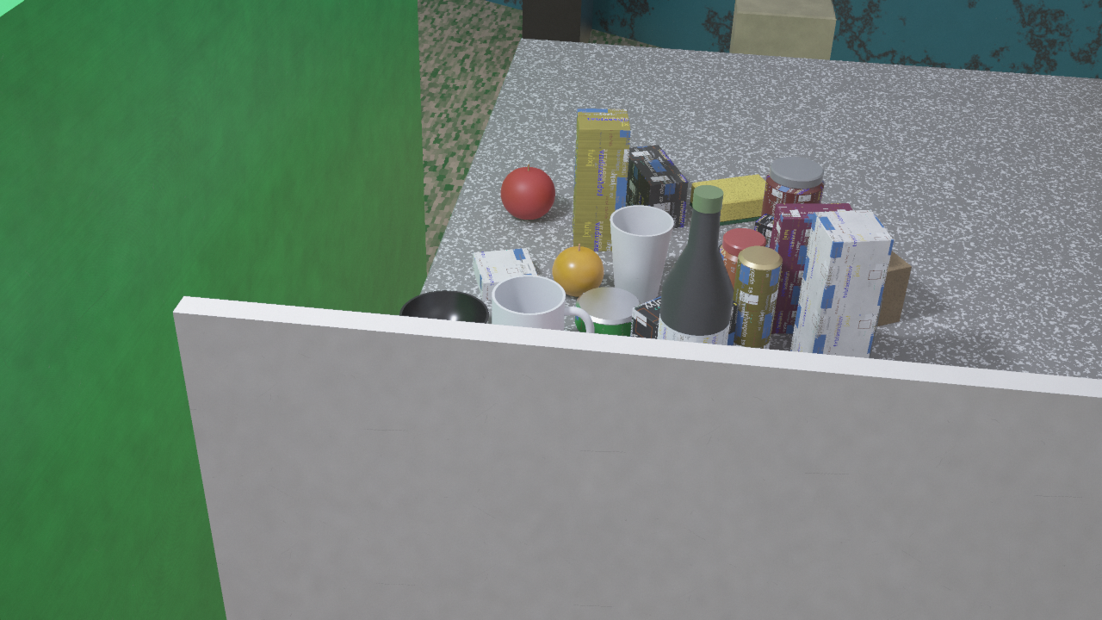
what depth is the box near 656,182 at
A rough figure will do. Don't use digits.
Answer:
One hundred seventy-two centimetres
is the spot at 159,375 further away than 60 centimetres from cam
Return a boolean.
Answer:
True
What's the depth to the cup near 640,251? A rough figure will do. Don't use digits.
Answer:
One hundred fifty-four centimetres
